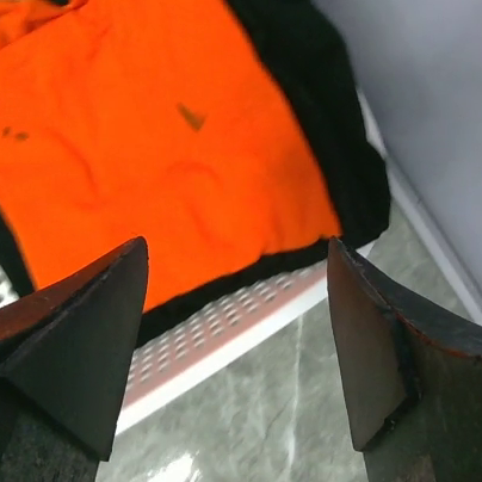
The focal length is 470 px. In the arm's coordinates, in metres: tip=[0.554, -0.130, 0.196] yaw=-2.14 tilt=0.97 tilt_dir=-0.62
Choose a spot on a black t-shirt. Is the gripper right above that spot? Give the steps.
Black t-shirt: pixel (304, 43)
Spot straight below the gripper: (229, 245)
Gap right in the image ~ 0.035 m
Gap up in the image ~ 0.099 m
Image right, in the arm's axes = (cos(yaw), sin(yaw)) = (cos(-2.14), sin(-2.14)) = (-0.539, -0.842)
Image up, in the arm's axes = (-sin(yaw), cos(yaw)) = (0.842, -0.539)
Move = gap right * image right + gap up * image up = 0.035 * (-0.539, -0.842) + 0.099 * (0.842, -0.539) = (0.064, -0.083) m
Goal = tip + move = (0.554, -0.130) + (0.064, -0.083) = (0.618, -0.213) m
Length of the move = sqrt(0.064**2 + (-0.083)**2) = 0.105 m
Lined up (within 0.02 m)? 0.105 >= 0.02, so no
